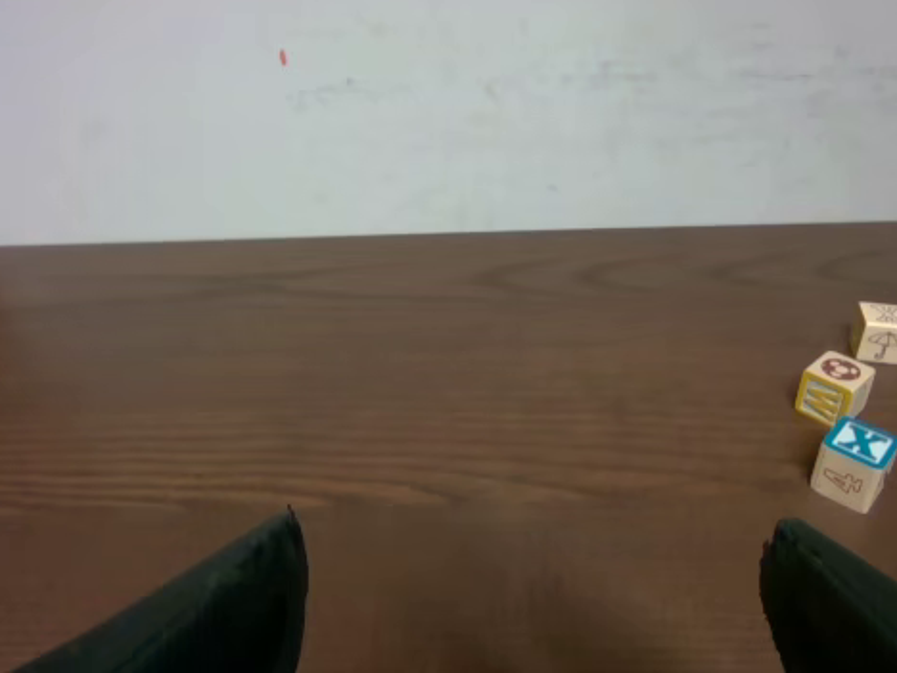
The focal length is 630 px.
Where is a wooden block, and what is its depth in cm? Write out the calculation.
Pixel: (834, 384)
Opposite edges: (821, 420), (847, 358)
Size in pixels = √((847 - 821)² + (420 - 358)²) = 67 px
True size ≈ 3.9 cm
Depth = focal length · true size / size in pixels = 630 · 3.9 / 67 = 36.7 cm
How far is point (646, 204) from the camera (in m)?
0.594
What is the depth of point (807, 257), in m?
0.545
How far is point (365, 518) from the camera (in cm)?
31.1
